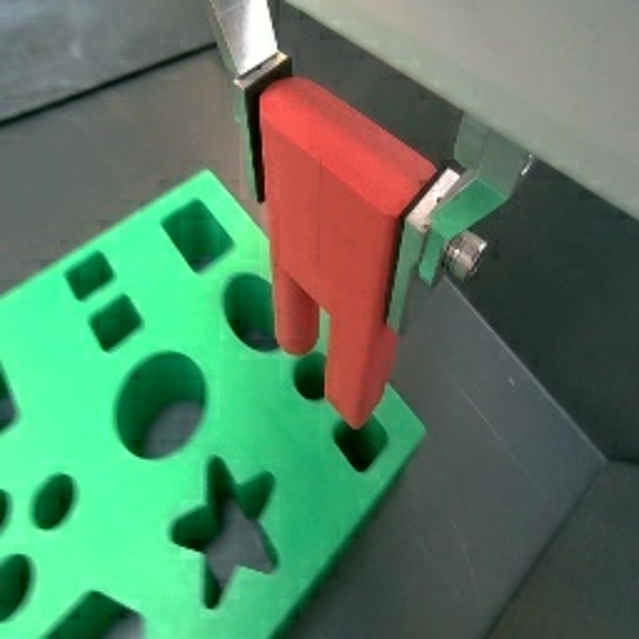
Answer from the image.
Input: What's the length of the vector from the spot at pixel (338, 385) to the spot at pixel (38, 380)? (Unit: cm) Number only.
Output: 18.7
Input: distance camera the spot at pixel (338, 385)
(Unit: cm) Number only.
Output: 17.2
Input: Identify whichever of the spot at pixel (98, 283) and the spot at pixel (123, 31) lies farther from the camera.
Output: spot at pixel (123, 31)
Input: Which one is closer to the lens, the spot at pixel (38, 380) or the spot at pixel (358, 385), in this image?
Output: spot at pixel (358, 385)
Input: Let me know the depth of the spot at pixel (151, 303). (Unit: cm) Number only.
Output: 26.4
Input: In three-dimensional space, how far apart are the spot at pixel (98, 283) and the spot at pixel (151, 303)? (Unit: cm) Number only.
Output: 6.2
